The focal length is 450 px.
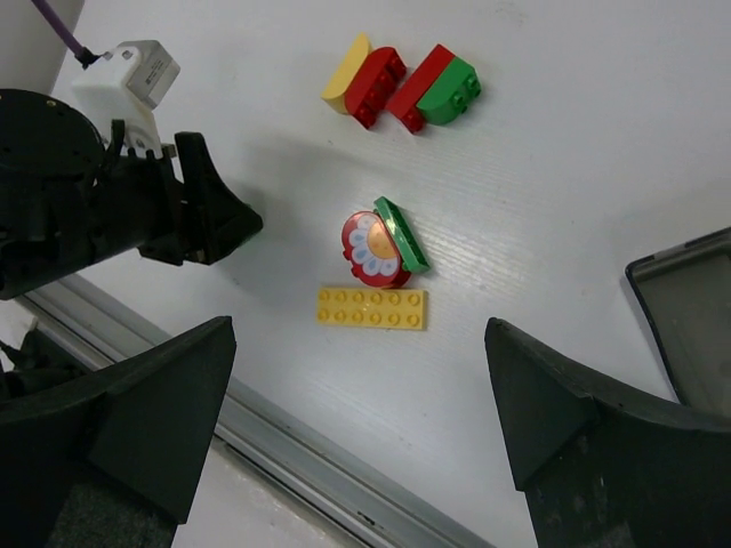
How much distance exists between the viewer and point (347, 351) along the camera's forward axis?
38.3 centimetres

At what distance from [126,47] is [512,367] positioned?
0.312 metres

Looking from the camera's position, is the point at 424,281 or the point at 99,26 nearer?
the point at 424,281

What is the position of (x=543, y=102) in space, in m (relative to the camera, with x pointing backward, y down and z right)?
(-0.342, -0.130, 0.129)

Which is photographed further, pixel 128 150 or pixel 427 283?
pixel 427 283

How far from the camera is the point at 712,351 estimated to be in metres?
0.286

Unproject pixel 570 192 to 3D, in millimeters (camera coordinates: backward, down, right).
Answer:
(-328, -58, 143)

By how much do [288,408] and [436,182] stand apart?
236mm

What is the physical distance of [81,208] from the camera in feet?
0.826

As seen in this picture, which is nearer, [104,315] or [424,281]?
[424,281]

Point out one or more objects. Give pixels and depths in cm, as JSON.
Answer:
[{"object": "flat yellow plate", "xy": [374, 308], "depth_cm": 36.8}, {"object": "green plate", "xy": [402, 234], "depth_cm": 34.3}, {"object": "box", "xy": [687, 308], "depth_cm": 29.3}]

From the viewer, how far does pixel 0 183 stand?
0.211 m

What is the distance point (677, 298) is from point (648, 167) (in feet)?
0.304

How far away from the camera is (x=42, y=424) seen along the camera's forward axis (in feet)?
0.214

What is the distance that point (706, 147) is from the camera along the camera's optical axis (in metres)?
0.299

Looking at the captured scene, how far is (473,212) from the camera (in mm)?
354

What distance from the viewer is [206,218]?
338 millimetres

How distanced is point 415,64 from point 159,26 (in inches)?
12.96
